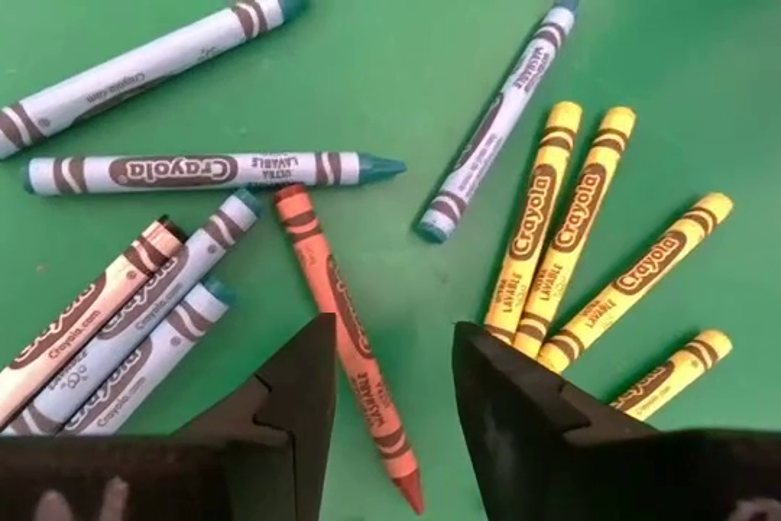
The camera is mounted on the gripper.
If the arm adds an item to the right end of the row formed by the brown crayon at (44,356) and the orange crayon at (294,204), which one does it go next to, the orange crayon at (294,204) or the brown crayon at (44,356)?
1. the brown crayon 2. the orange crayon
2

From the camera's view, can you rule out the yellow crayon at (709,212) being to the right of the orange crayon at (294,204)?
1. no 2. yes
1

If image x increased to the left instead, would the x of the yellow crayon at (709,212) minus the x of the brown crayon at (44,356) be negative or positive?
1. negative 2. positive
1

